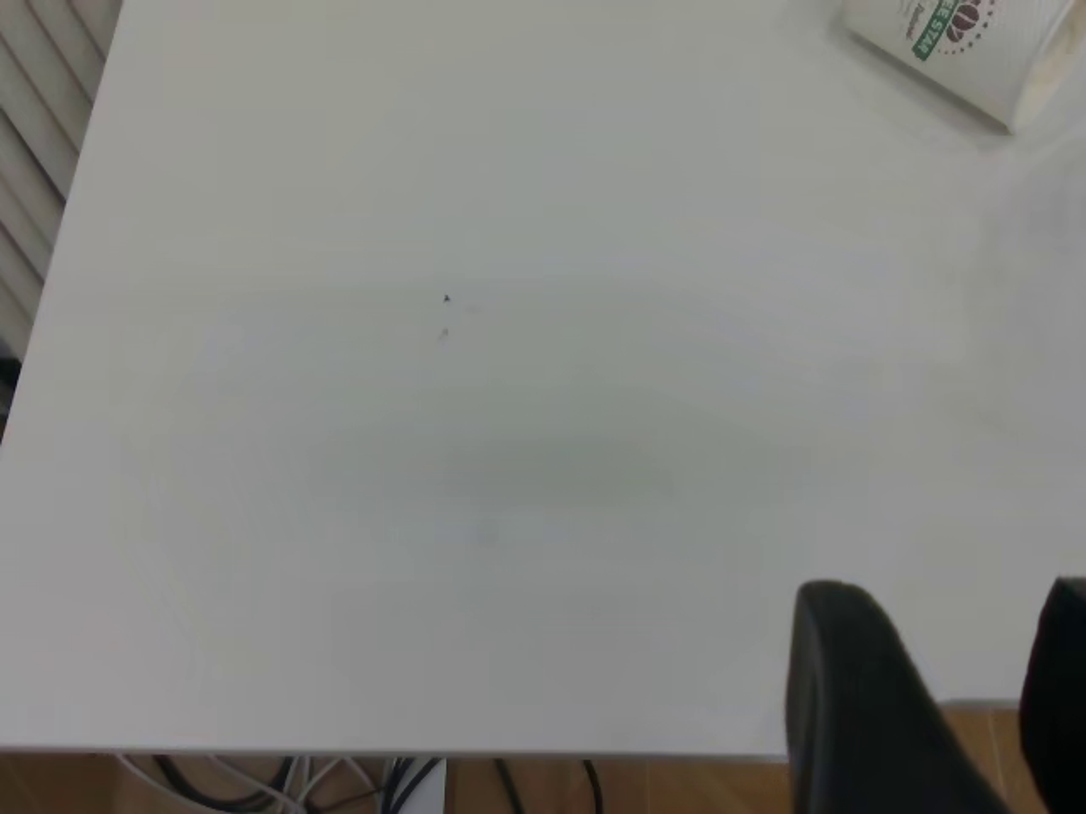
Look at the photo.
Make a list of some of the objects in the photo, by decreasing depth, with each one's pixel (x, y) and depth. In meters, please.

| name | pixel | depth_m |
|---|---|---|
| white radiator | [53, 53] | 0.806 |
| white paper cup | [1007, 58] | 0.559 |

